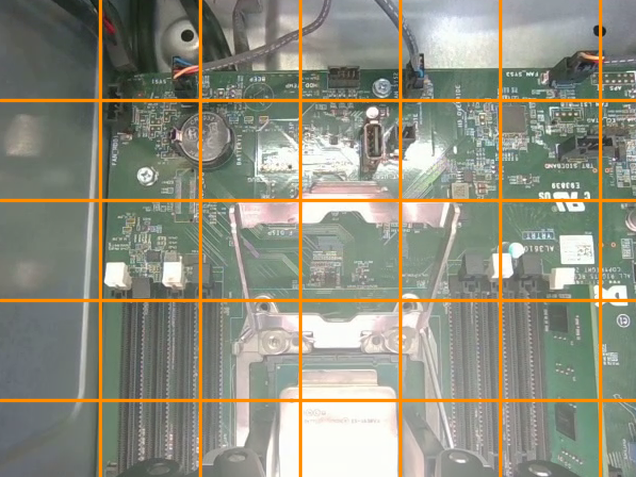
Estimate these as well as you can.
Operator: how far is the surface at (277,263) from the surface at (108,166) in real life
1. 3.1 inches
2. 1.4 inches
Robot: 1
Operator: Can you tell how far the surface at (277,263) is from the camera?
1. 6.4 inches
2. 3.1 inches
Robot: 1
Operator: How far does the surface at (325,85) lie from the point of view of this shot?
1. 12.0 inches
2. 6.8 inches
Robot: 2
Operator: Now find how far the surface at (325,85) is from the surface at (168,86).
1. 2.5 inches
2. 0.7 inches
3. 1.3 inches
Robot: 1
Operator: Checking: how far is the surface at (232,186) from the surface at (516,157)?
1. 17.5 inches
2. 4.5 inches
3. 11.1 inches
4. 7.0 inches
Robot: 2
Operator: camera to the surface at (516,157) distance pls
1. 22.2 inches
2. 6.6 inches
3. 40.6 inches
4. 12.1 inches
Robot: 2
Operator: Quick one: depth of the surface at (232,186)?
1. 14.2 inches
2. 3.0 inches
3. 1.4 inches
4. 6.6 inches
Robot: 4
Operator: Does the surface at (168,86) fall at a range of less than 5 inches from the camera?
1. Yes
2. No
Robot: 2
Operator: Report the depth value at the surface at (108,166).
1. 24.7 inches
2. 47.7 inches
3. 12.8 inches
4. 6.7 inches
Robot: 4
